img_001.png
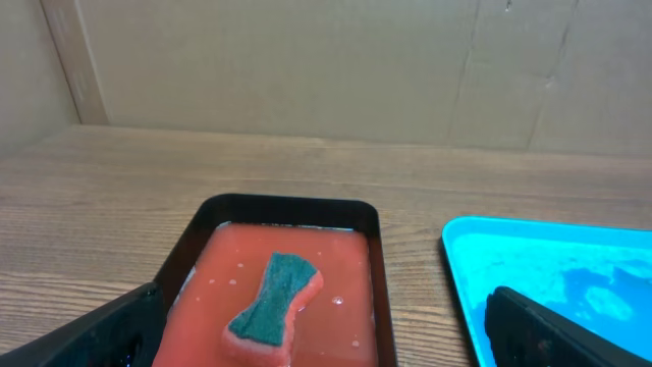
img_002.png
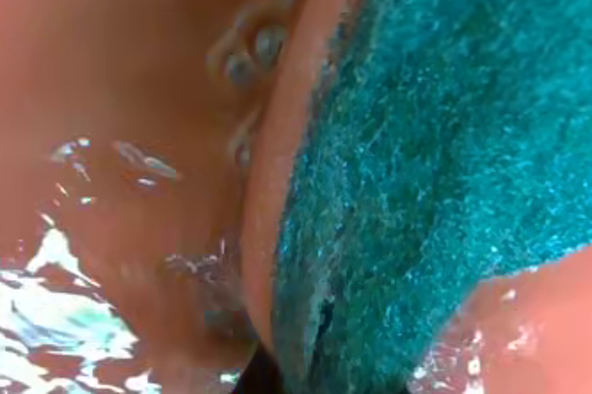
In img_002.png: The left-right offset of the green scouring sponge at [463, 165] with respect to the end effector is 1.7cm to the right.
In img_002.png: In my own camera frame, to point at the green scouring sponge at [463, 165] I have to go up.
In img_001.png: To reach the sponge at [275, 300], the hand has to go left.
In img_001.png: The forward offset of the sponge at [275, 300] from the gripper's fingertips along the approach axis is 12.4cm.
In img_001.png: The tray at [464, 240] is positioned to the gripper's right.
